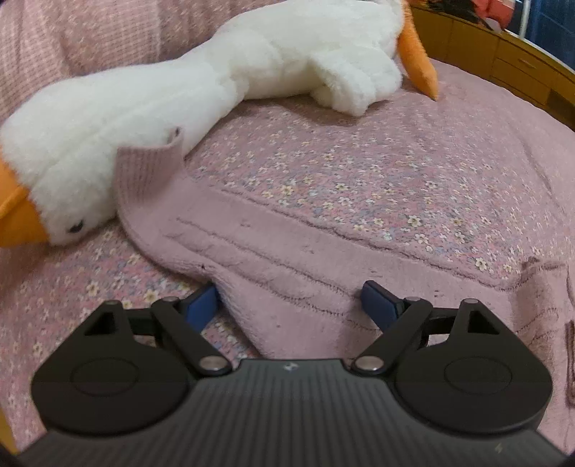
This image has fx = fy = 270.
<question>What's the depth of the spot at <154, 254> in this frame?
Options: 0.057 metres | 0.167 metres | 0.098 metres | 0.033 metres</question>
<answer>0.167 metres</answer>
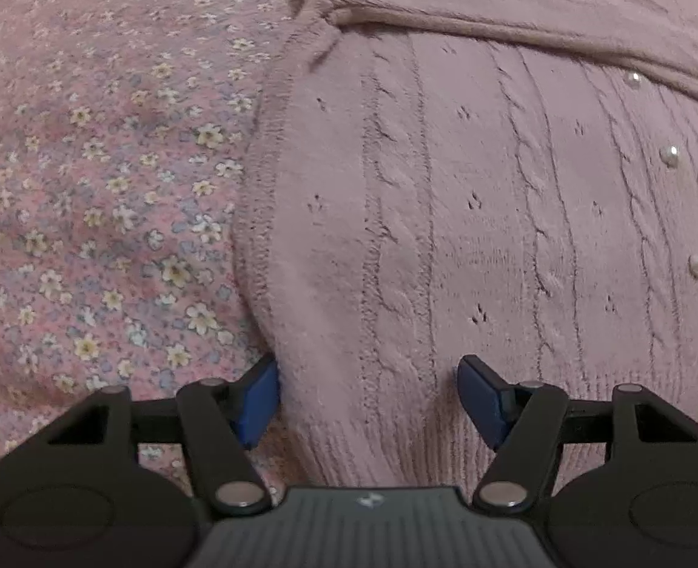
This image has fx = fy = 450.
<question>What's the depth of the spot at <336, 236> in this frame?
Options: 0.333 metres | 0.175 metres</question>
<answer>0.175 metres</answer>
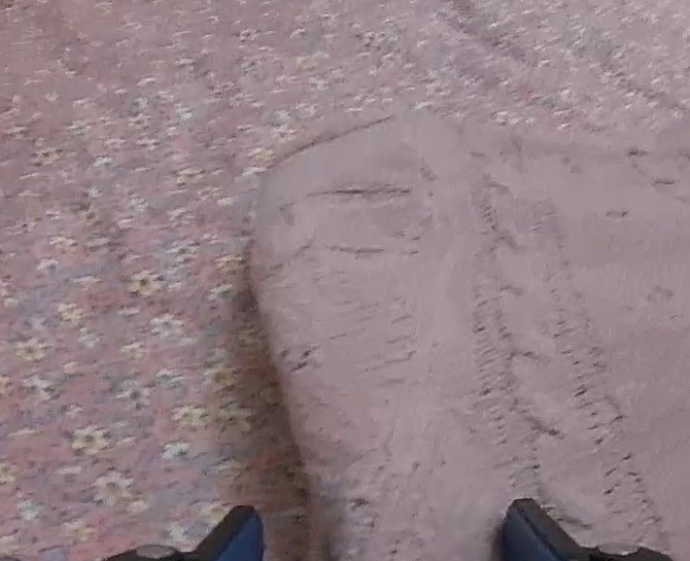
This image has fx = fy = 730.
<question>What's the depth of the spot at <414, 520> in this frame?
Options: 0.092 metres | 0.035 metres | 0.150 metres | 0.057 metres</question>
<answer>0.150 metres</answer>
